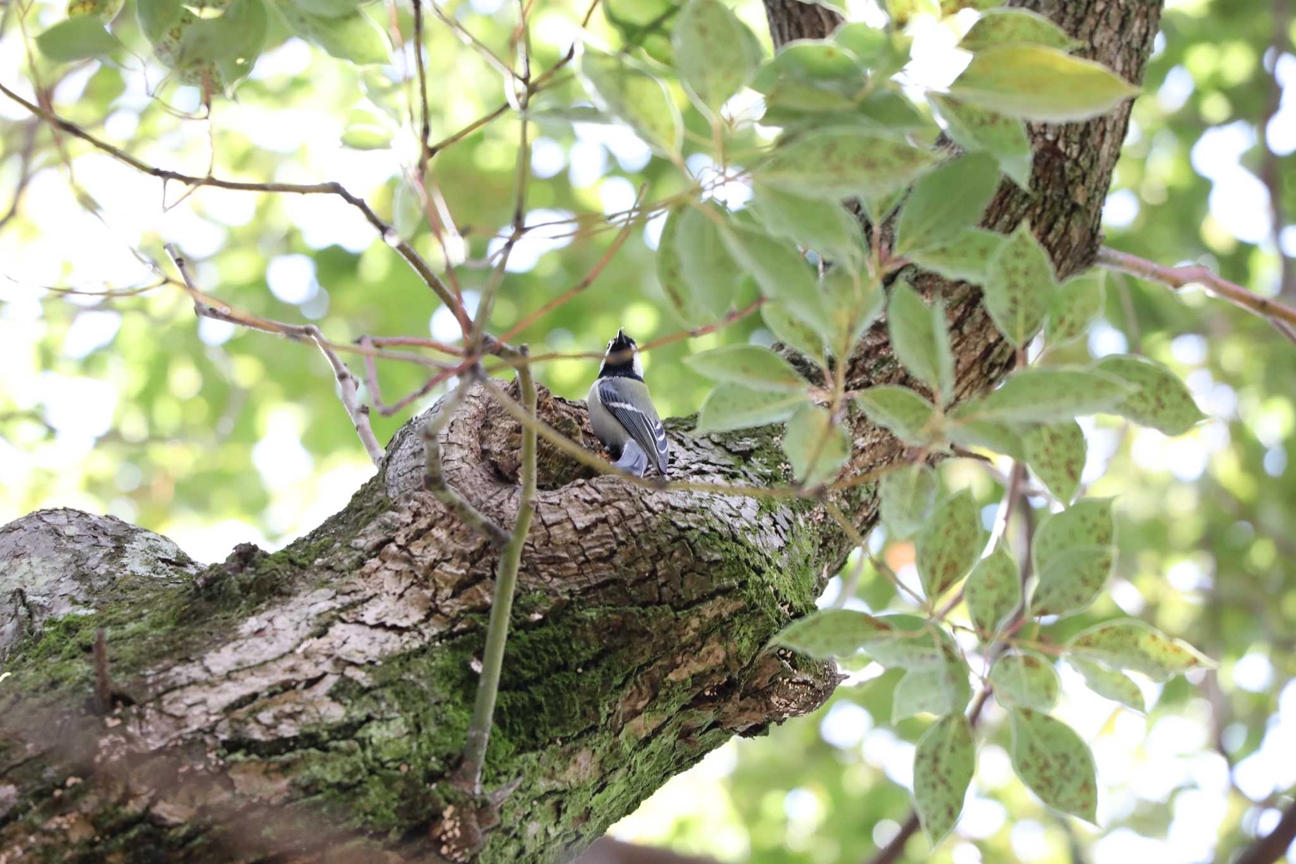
At what distance from the camera does the leaf with brown spots located at (1046, 397) appear? Roughly is fine.

It's about 0.89 m away.

Find the distance between the bare branch located at (500, 605) and the camera. Roughly is fine.

Looks like 0.98 m.

How far from the camera would you say the green leaf located at (1040, 85) is? Roughly is fine.

I'd say 0.87 m.

Of the spot at pixel (735, 683) and the spot at pixel (844, 281), which is a longer way from the camera?

The spot at pixel (735, 683) is more distant.

How far off is the spot at pixel (878, 168) from whoever took this picture? Roughly is fine.

Somewhere near 0.87 m.

